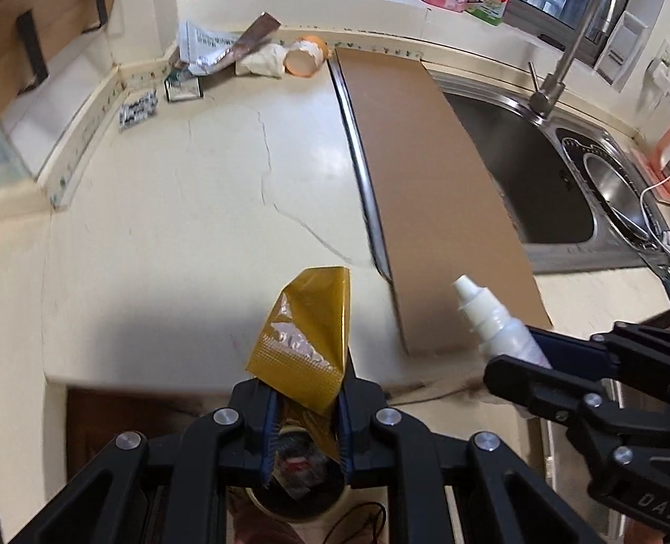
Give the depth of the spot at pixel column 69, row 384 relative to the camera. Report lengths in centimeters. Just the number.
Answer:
18.7
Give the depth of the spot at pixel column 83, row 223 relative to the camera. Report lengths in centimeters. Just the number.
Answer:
25.2
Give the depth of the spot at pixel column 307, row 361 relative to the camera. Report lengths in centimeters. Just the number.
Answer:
9.5
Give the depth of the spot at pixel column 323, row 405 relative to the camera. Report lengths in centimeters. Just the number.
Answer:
9.0
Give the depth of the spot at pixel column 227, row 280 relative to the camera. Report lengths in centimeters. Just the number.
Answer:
25.0
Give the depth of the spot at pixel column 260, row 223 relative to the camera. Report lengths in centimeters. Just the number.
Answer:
28.1
